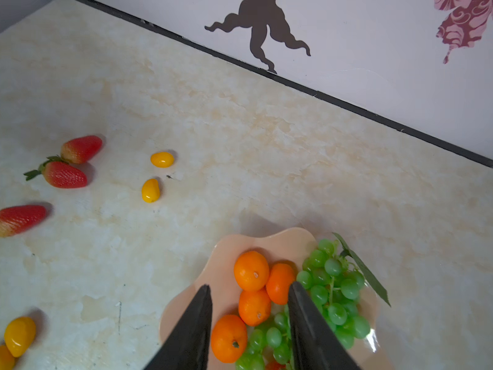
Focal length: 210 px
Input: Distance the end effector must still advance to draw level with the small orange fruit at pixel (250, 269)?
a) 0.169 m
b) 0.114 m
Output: b)
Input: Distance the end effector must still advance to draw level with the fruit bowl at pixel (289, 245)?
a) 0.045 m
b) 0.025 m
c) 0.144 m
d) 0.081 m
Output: c)
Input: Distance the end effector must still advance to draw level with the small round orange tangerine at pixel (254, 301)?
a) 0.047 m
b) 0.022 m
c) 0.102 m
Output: c)
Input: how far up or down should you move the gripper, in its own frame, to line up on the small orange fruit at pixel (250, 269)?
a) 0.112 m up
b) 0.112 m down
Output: b)
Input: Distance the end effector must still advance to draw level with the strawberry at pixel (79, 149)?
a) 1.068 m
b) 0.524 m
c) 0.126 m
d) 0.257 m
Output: d)
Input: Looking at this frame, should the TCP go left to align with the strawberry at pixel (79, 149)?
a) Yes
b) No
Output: a)
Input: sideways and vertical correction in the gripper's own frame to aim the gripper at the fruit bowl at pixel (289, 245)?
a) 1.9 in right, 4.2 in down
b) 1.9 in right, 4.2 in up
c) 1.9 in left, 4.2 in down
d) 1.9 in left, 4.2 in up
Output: a)
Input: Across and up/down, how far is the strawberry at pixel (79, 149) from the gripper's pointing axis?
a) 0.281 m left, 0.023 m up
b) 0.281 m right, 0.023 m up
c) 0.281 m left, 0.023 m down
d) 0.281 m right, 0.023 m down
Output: c)
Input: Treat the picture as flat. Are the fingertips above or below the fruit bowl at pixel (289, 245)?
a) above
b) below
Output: b)
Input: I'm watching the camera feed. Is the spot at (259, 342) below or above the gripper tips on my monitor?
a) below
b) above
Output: a)
